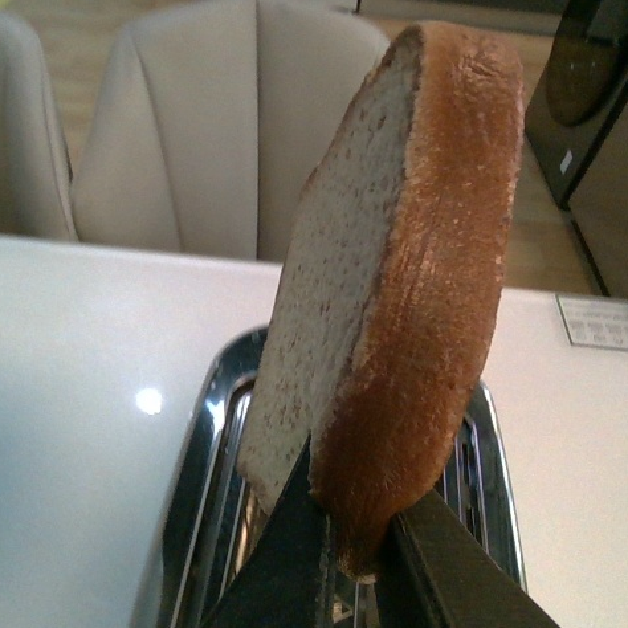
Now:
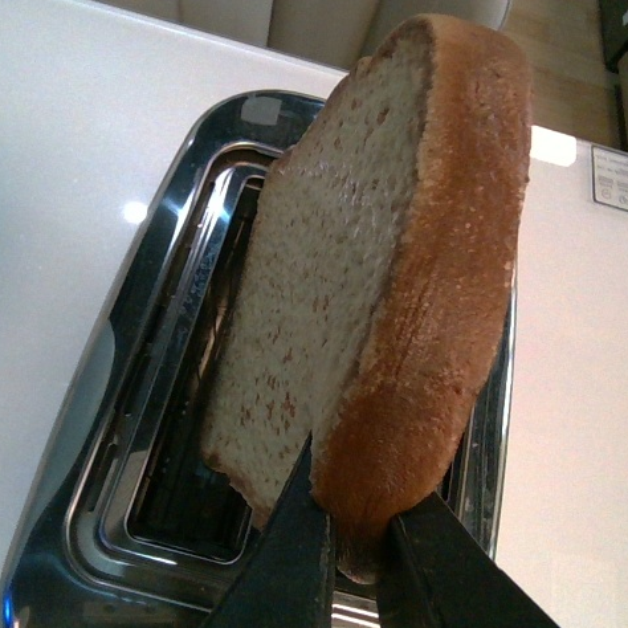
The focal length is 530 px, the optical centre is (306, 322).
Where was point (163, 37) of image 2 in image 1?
[172, 269]
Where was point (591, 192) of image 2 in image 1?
[567, 336]
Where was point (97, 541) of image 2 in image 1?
out of view
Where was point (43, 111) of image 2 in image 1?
[75, 348]
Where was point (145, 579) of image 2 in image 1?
out of view
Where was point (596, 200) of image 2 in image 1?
[573, 343]
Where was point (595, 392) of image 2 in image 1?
[624, 529]
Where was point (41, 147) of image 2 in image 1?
[76, 379]
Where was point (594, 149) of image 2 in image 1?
[559, 297]
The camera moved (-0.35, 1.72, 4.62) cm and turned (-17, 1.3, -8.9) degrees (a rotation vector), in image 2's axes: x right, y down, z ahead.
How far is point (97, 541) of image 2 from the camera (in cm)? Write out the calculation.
In image 1: out of view, so can't triangulate
Estimated depth ≈ 15.8 cm
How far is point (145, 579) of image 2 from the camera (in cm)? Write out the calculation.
In image 1: out of view, so can't triangulate
Estimated depth ≈ 15.6 cm
